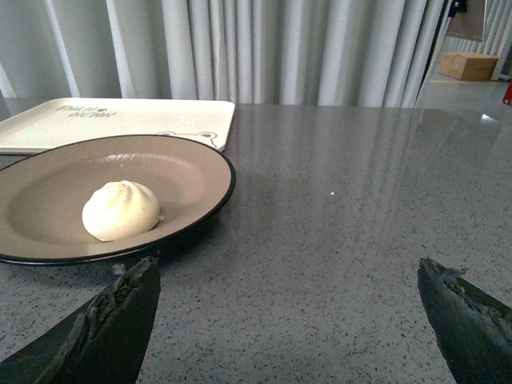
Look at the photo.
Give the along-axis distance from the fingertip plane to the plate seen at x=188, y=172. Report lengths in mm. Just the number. 226
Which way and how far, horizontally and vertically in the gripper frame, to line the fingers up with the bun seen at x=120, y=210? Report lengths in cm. left 10.8 and down 5.6
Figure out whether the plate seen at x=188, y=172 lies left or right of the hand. left
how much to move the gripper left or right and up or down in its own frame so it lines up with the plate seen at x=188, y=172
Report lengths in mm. left 80 and down 76
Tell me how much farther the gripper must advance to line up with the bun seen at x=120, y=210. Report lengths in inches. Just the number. 4.8
